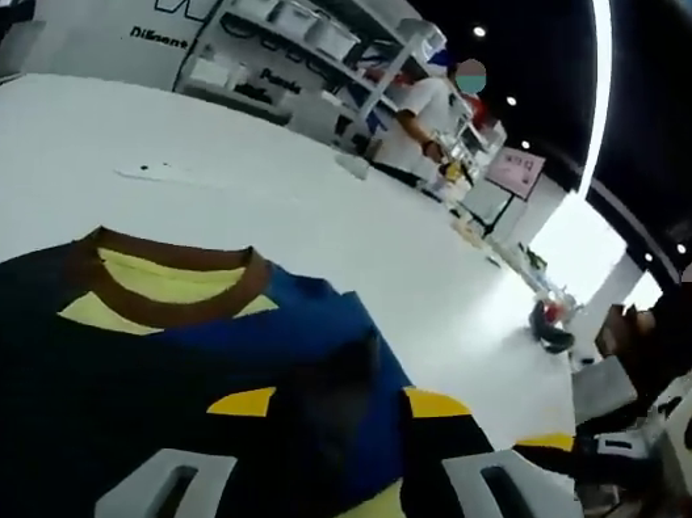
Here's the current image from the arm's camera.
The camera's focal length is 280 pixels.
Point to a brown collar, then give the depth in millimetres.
x=175, y=299, 142 mm
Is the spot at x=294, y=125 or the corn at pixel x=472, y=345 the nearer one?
Not in the image.
